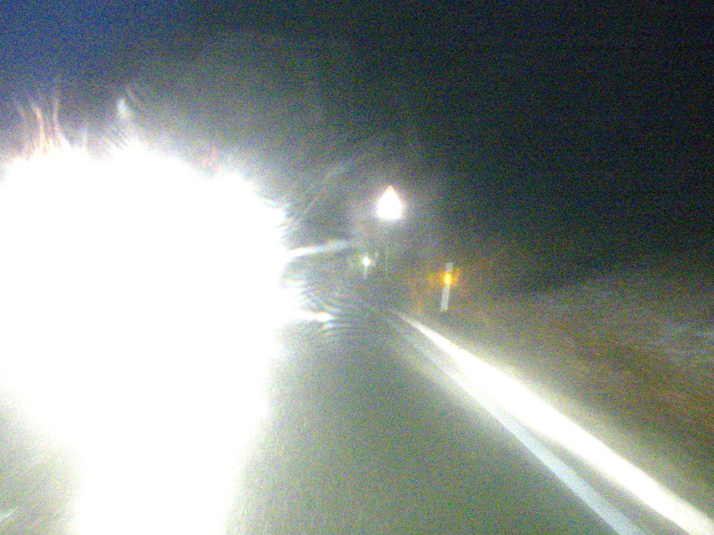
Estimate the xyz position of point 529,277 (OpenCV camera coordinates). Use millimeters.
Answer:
(5467, 326, 49702)

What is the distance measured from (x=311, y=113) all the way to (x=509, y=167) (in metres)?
6.90

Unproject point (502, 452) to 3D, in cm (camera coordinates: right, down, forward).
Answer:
(109, 138, 1179)

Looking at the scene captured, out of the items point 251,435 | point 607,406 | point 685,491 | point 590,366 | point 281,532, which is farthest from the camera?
point 590,366

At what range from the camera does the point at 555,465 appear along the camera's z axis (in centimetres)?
1114

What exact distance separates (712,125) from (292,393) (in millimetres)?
17057

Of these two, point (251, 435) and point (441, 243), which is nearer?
point (251, 435)

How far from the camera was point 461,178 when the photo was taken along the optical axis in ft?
174

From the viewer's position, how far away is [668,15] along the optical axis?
24548 millimetres

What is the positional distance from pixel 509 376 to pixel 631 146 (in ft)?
117

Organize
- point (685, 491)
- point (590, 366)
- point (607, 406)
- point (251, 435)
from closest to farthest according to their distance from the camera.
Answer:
1. point (685, 491)
2. point (251, 435)
3. point (607, 406)
4. point (590, 366)

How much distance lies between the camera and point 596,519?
8.92m

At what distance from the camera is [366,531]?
8.34 m

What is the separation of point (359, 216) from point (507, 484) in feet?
142

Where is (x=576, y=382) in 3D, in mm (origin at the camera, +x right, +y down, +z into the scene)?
(2117, 1112, 15204)

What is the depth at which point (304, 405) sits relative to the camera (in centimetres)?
1474

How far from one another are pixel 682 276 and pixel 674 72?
26.5ft

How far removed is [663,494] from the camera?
9.13 m

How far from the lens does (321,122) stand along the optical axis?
53.1 metres

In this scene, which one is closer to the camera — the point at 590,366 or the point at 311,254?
the point at 590,366

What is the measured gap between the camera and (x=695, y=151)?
3078 cm

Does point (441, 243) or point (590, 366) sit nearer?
point (590, 366)

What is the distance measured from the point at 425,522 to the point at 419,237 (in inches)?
1757
